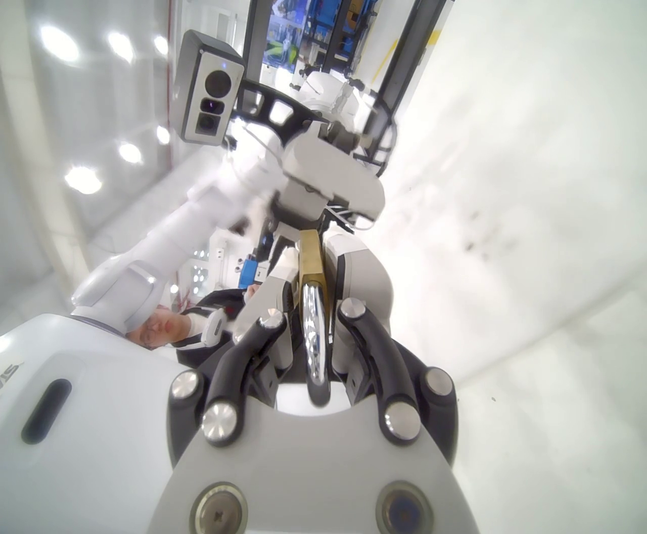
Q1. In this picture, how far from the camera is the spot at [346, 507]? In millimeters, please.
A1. 45

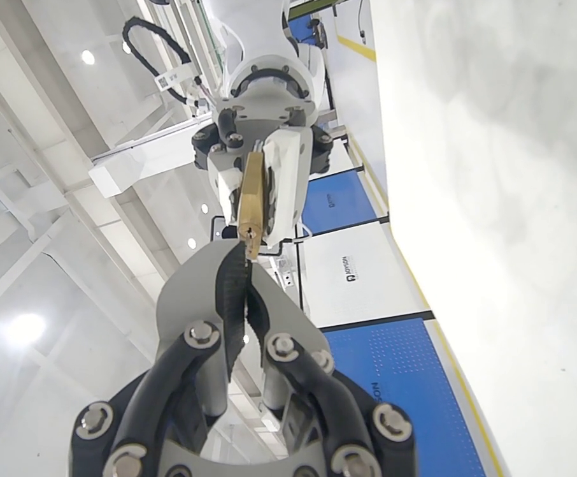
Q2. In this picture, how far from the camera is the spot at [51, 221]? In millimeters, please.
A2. 2716

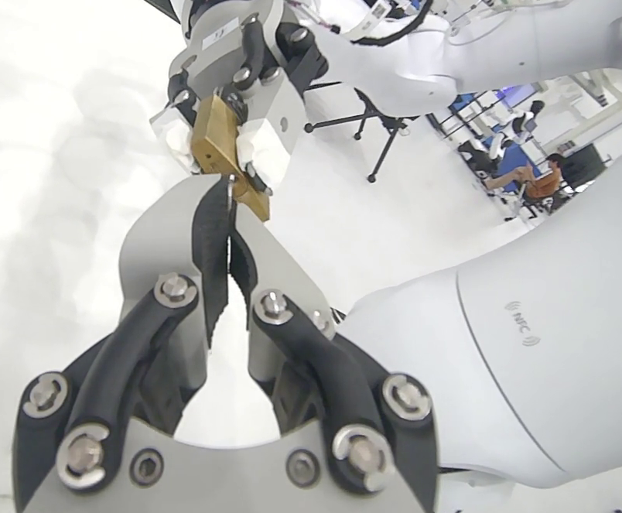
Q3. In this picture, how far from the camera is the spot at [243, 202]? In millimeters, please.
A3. 134

